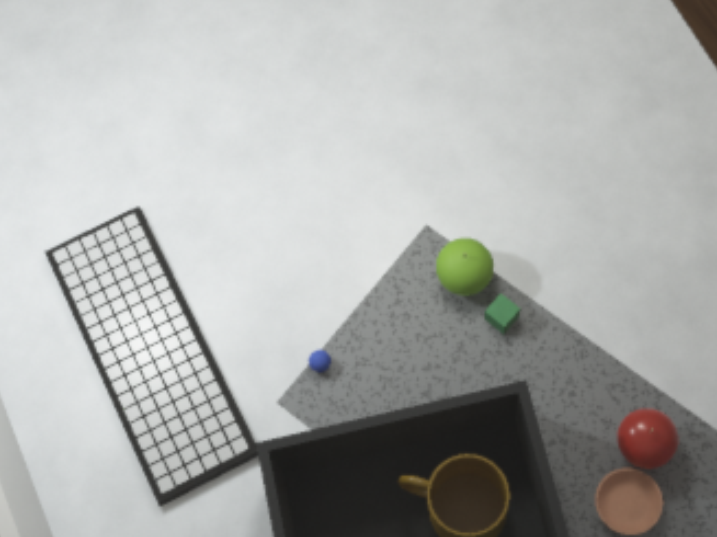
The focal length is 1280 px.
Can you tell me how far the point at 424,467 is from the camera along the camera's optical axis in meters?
1.480

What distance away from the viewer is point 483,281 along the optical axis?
4.958 ft

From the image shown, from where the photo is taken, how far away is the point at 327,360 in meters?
1.516

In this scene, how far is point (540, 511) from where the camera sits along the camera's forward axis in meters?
1.439

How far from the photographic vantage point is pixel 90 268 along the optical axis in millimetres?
1587

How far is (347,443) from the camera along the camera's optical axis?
4.685 ft

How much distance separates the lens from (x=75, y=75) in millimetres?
1708

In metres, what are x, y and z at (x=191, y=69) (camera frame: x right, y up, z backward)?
(-0.220, 0.264, -1.698)

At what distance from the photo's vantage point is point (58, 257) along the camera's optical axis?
5.237ft

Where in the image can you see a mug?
(463, 500)

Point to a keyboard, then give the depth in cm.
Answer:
(152, 356), 154.3 cm
